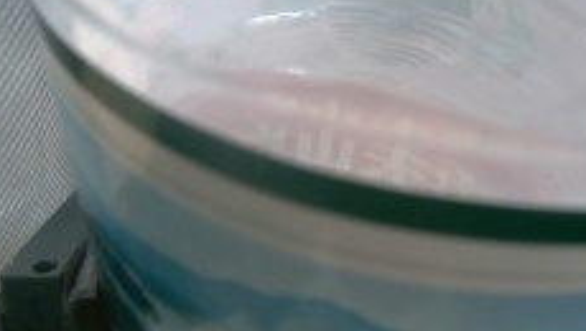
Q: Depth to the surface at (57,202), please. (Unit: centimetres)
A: 26.0 cm
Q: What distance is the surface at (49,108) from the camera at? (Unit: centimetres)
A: 22.5 cm
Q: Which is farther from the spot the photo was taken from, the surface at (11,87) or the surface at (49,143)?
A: The surface at (49,143)
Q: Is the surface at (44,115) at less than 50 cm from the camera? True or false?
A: True
